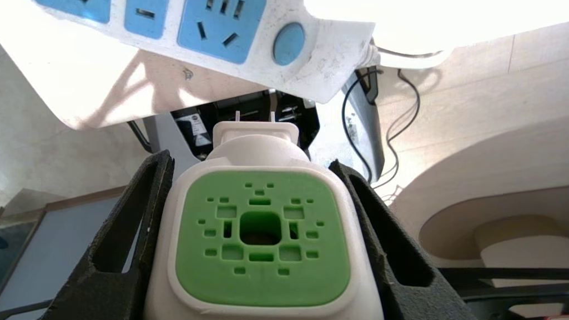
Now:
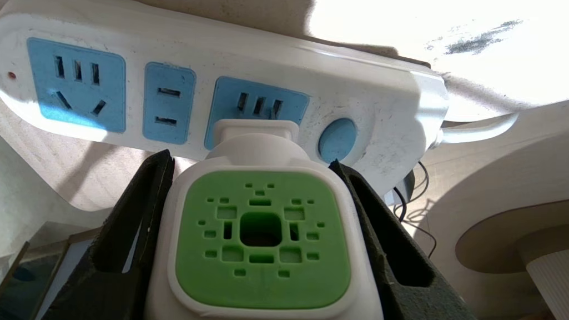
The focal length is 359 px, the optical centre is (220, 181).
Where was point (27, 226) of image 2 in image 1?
[2, 192]
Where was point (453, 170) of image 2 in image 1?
[422, 158]
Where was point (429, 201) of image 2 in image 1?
[398, 187]
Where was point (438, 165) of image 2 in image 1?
[409, 152]
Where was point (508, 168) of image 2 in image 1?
[471, 158]
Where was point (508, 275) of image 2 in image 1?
[465, 262]
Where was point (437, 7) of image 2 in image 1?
out of view
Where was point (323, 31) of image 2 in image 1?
out of view
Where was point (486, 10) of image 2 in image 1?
out of view
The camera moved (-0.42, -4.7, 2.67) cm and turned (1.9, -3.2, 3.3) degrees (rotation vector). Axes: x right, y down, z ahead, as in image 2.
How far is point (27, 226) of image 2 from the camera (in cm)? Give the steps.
In image 1: (2, 192)
Lens distortion: small
Without the rotation = (2, 192) rotated by (-1.9, 3.2, -3.3) degrees = (29, 215)
Parallax in y = 215 − 226 = -11 px
Pixels from centre = 215 − 181 = 34 px
Depth = (focal length × move down − pixels from centre × move ahead) / parallax = (359 × (-4.7) − 34 × 2.67) / (-11) = (-1687.3 − 90.78) / (-11) = -1778.08 / (-11) = 161.6 cm
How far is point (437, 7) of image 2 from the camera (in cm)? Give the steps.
In image 1: out of view, so can't triangulate
Depth by eye ≈ 13.4 cm
